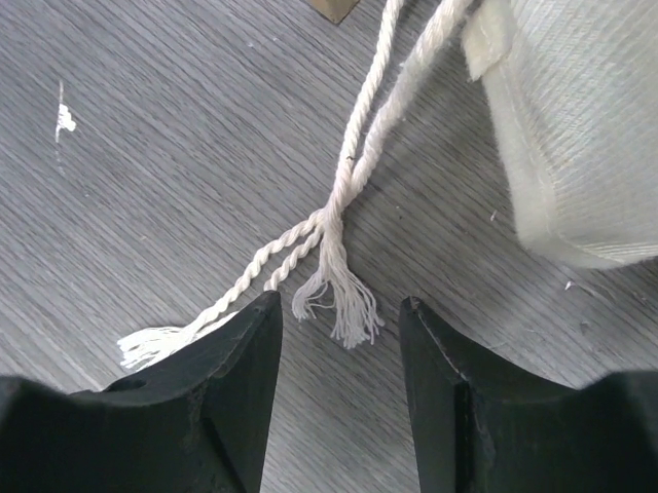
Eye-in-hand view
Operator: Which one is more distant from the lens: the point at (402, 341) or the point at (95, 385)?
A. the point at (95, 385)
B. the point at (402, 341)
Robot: A.
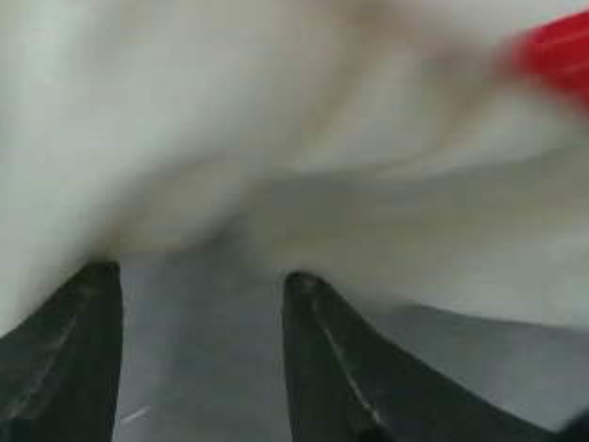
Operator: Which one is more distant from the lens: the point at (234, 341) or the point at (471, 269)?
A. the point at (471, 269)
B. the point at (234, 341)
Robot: B.
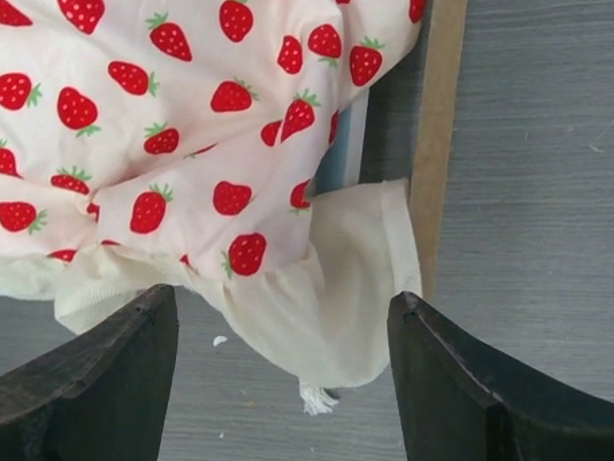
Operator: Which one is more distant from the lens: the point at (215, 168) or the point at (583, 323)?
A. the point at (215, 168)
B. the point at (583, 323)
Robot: B.
